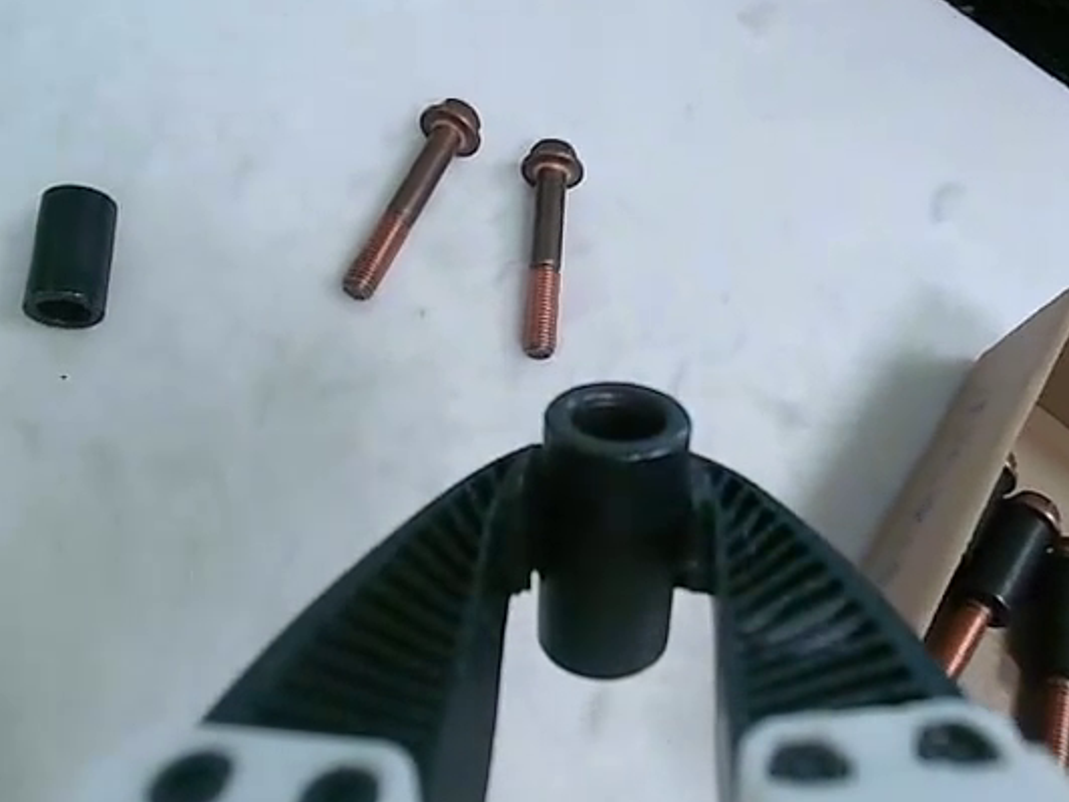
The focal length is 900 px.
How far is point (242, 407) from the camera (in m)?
0.241
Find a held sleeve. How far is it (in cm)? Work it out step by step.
Pixel: (617, 567)
Edges: (618, 382), (618, 678)
Span in the image = 678 - 382 = 296 px
Physical span ≈ 4.2 cm
Distance = focal length * physical span / span in the image = 900 * 4.2 / 296 = 12.8 cm
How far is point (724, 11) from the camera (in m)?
0.399
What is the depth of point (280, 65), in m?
0.300
